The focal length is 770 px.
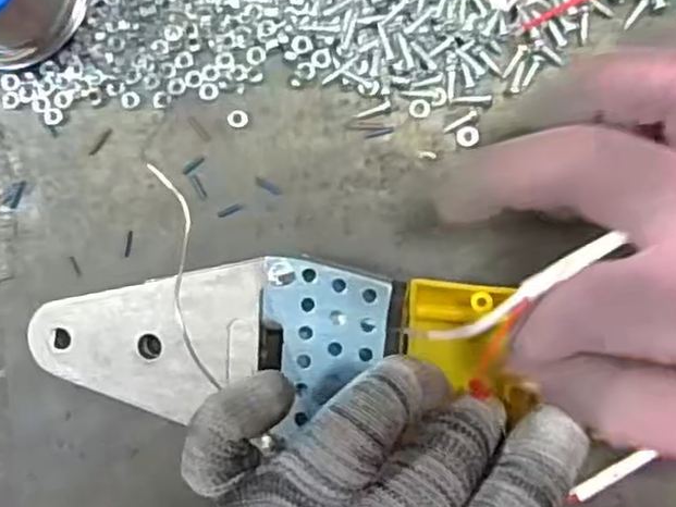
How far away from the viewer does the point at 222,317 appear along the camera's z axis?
0.893 feet

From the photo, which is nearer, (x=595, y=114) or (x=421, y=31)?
(x=595, y=114)

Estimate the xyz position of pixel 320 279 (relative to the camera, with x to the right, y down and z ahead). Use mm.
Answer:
(-7, 8, 265)

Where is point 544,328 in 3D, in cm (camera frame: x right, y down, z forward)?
(5.6, 2.0, 21.9)

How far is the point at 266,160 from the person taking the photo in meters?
0.293

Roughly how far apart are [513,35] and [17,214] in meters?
0.201

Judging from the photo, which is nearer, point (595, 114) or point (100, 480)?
point (595, 114)

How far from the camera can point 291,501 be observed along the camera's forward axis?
213mm

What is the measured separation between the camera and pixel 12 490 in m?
0.302

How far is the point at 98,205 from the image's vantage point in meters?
0.296

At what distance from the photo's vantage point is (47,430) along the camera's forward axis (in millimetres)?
301

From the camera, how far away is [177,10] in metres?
0.284

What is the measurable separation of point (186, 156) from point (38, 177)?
61mm

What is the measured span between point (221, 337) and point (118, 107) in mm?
99

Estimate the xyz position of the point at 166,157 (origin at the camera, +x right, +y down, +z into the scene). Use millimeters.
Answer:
(-67, -38, 293)

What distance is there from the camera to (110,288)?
0.286 meters

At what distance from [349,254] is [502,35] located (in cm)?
9.6

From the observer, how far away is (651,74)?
20.7 cm

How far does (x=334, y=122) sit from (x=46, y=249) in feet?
0.408

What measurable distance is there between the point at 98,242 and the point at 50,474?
0.096 meters
